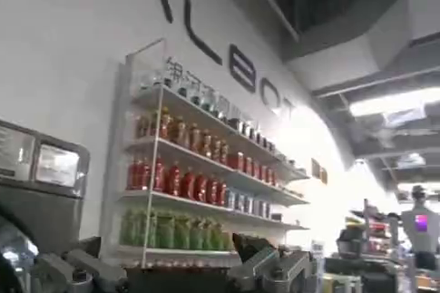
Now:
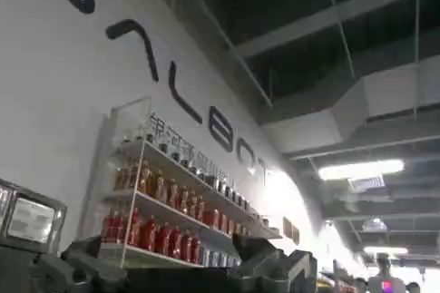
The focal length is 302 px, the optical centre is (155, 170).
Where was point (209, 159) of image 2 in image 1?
[231, 101]
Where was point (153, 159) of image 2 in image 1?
[173, 104]
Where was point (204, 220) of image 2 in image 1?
[229, 164]
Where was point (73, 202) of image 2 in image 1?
[96, 150]
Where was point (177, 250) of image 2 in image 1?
[202, 194]
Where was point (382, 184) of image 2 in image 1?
[422, 116]
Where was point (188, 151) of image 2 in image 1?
[208, 94]
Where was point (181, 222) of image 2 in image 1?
[206, 166]
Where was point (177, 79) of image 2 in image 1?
[192, 17]
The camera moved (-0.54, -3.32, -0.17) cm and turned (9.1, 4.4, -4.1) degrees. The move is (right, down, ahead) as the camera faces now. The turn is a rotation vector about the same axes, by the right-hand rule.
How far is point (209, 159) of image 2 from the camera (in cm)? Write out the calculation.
Same point in image 1: (231, 101)
Lens distortion: small
Without the rotation = (231, 101) rotated by (-9.1, -4.4, 4.1) degrees = (208, 155)
Parallax in y = 155 - 159 = -4 px, too small to triangulate
Depth by eye ≈ 333.0 cm
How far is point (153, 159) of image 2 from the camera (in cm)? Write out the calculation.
Same point in image 1: (173, 104)
Lens distortion: small
Without the rotation = (173, 104) rotated by (-9.1, -4.4, 4.1) degrees = (152, 154)
Parallax in y = 154 - 159 = -5 px, too small to triangulate
Depth by eye ≈ 201.7 cm
